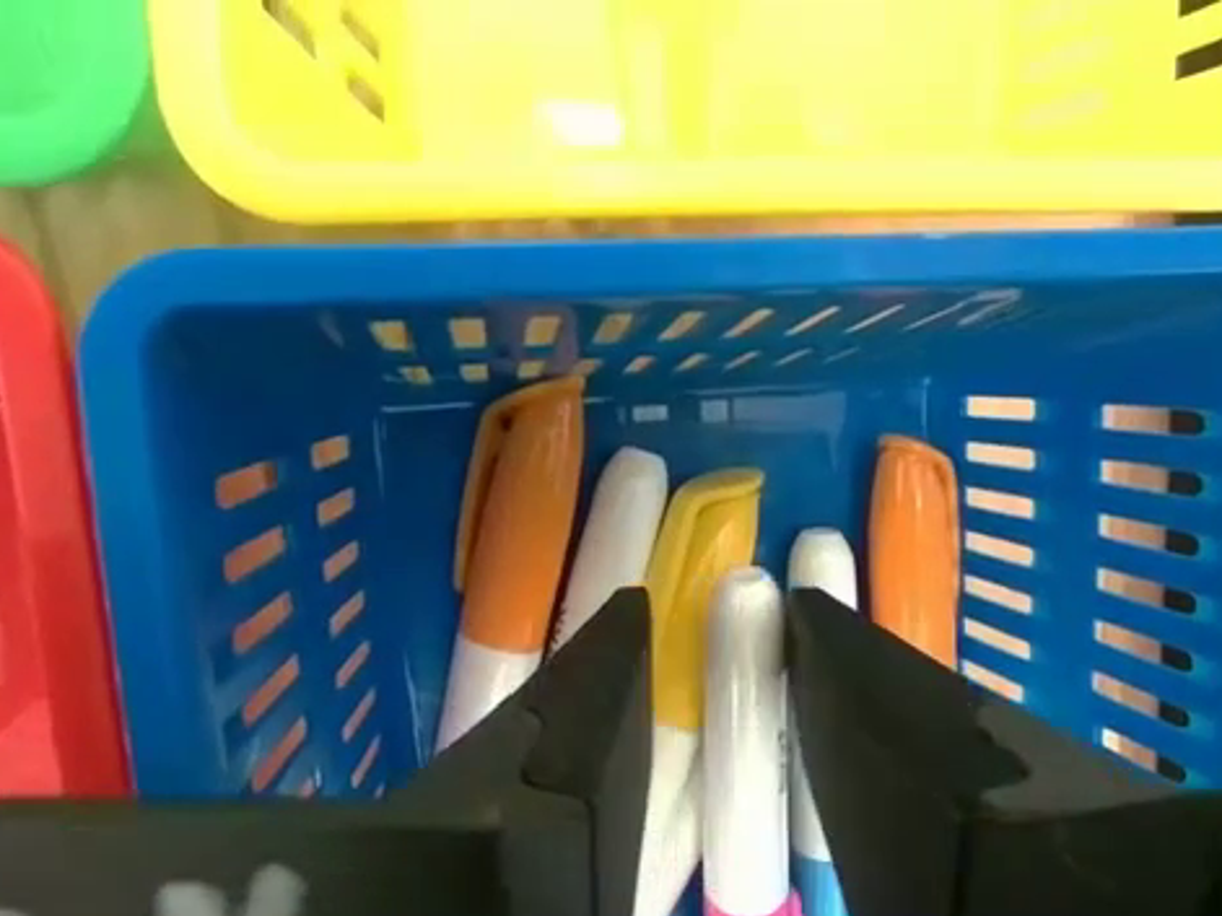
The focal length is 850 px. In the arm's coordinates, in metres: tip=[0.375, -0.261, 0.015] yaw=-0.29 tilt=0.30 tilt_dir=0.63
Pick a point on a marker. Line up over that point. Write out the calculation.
Marker: at (743, 753)
Where the gripper would land: (719, 615)
Offset right in the picture ≈ 0.003 m
Offset up in the picture ≈ -0.018 m
Picture right, in the arm's axes = (cos(yaw), sin(yaw)) = (cos(-0.29), sin(-0.29)) = (0.958, -0.286)
Picture up, in the arm's axes = (-sin(yaw), cos(yaw)) = (0.286, 0.958)
Move = offset right × picture right + offset up × picture up = 0.003 × (0.958, -0.286) + (-0.018) × (0.286, 0.958) = (-0.002, -0.018) m
Goal = tip + move = (0.375, -0.261) + (-0.002, -0.018) = (0.373, -0.279) m
Distance to move = √((-0.002)² + (-0.018)²) = 0.018 m
Lined up before the move (within 0.02 m)? 0.018 < 0.02, so yes
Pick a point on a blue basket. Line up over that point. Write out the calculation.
Blue basket: at (195, 338)
Where the gripper would land: (719, 615)
Offset right in the picture ≈ -0.052 m
Offset up in the picture ≈ 0.034 m
Picture right, in the arm's axes = (cos(yaw), sin(yaw)) = (cos(-0.29), sin(-0.29)) = (0.958, -0.286)
Picture up, in the arm's axes = (-sin(yaw), cos(yaw)) = (0.286, 0.958)
Move = offset right × picture right + offset up × picture up = -0.052 × (0.958, -0.286) + 0.034 × (0.286, 0.958) = (-0.040, 0.047) m
Goal = tip + move = (0.375, -0.261) + (-0.040, 0.047) = (0.335, -0.214) m
Distance to move = √((-0.040)² + 0.047²) = 0.062 m
Lined up before the move (within 0.02 m)? 0.062 ≥ 0.02, so no
